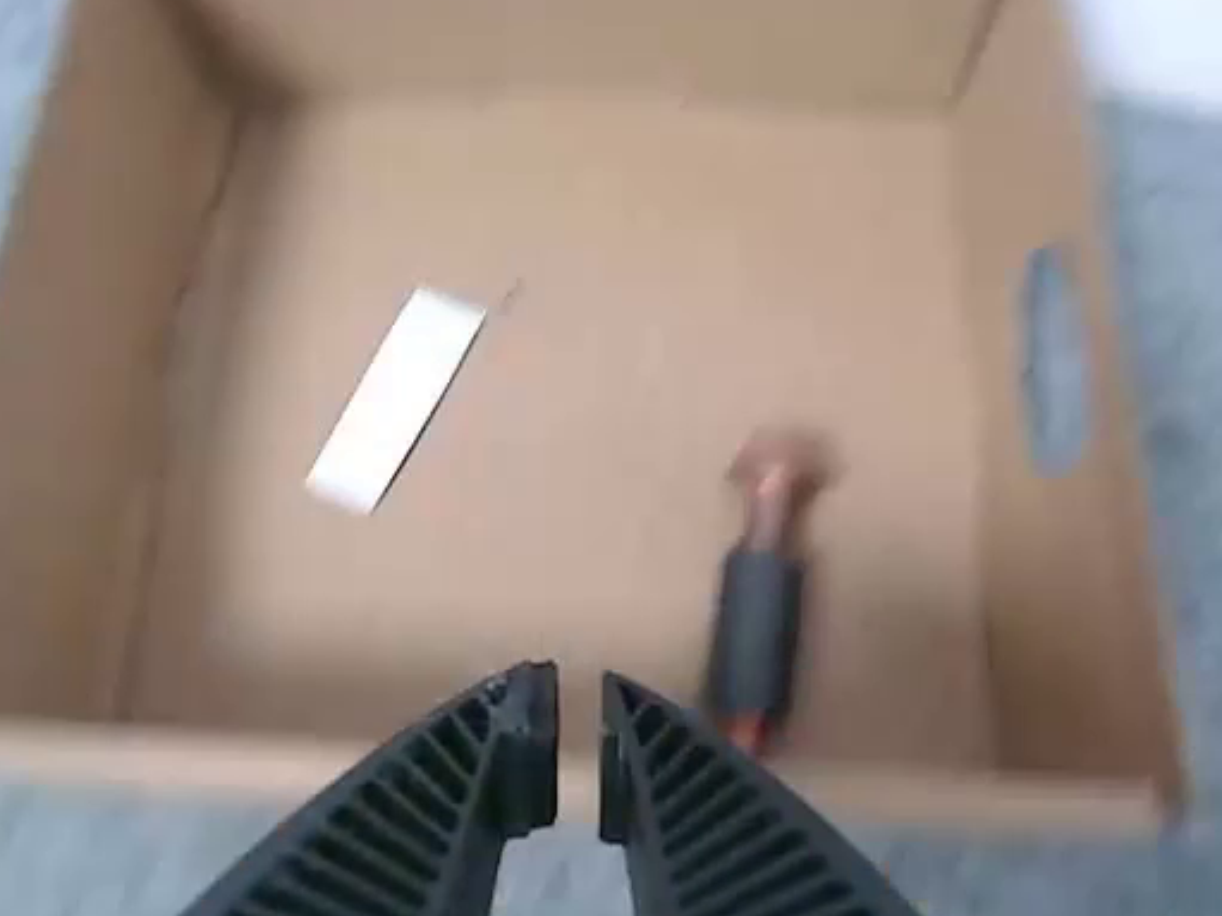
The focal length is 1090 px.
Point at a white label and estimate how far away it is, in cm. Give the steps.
Position in the image: (400, 400)
Opposite edges: (335, 504), (454, 297)
Apparent size = √((454 - 335)² + (504 - 297)²) = 239 px
True size ≈ 5.5 cm
Distance = focal length · true size / apparent size = 1090 · 5.5 / 239 = 25.1 cm
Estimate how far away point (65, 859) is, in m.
0.211
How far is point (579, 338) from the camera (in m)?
0.247
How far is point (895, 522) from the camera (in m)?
0.237
